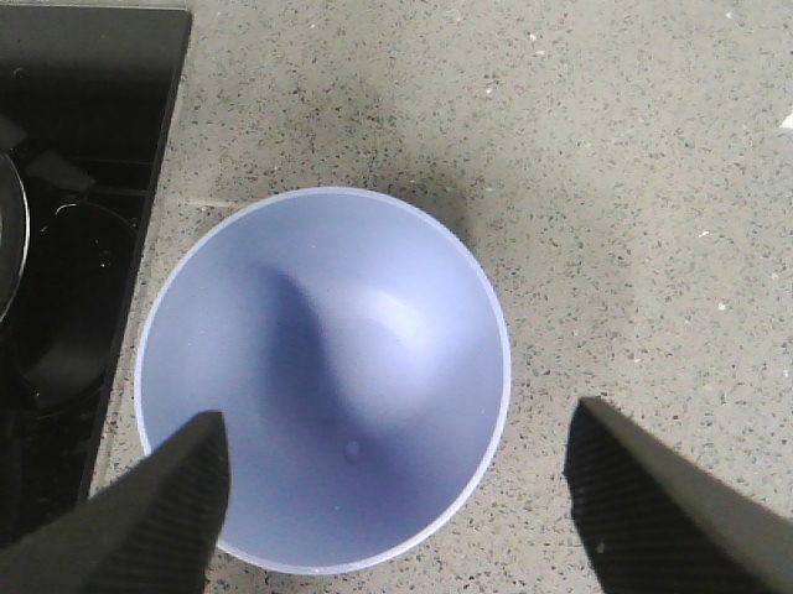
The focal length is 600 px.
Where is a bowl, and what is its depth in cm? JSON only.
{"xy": [331, 321], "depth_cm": 30.6}
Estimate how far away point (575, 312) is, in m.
0.304
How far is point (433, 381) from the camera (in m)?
0.282
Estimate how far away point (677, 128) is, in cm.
32.4
